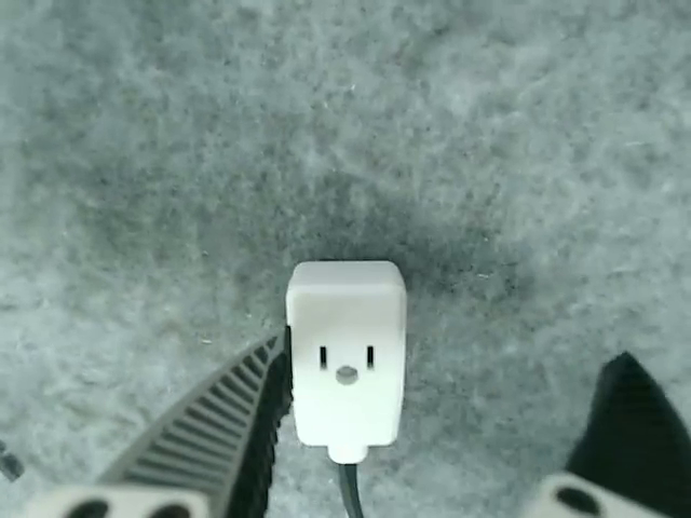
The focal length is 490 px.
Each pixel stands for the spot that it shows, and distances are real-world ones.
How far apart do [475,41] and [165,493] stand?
11.0 cm

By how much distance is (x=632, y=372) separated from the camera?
106 mm

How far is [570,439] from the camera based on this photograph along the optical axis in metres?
0.160

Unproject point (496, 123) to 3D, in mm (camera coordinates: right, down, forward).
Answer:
(38, -34, 120)

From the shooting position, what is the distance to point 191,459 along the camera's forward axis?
0.271 feet

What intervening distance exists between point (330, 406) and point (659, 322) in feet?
0.320

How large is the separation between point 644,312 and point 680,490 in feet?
0.250

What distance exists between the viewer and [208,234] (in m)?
0.135

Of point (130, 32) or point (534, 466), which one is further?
point (534, 466)

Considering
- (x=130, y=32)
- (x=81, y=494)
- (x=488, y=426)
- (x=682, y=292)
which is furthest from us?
(x=488, y=426)

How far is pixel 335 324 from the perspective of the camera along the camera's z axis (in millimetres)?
119

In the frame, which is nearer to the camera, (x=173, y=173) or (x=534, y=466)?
(x=173, y=173)

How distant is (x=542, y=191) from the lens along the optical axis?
0.415 ft

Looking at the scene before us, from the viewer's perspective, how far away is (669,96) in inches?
4.56

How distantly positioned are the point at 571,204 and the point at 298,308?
0.249ft

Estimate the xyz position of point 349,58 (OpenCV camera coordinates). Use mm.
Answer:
(2, -48, 115)

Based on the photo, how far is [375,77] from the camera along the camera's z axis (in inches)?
4.59
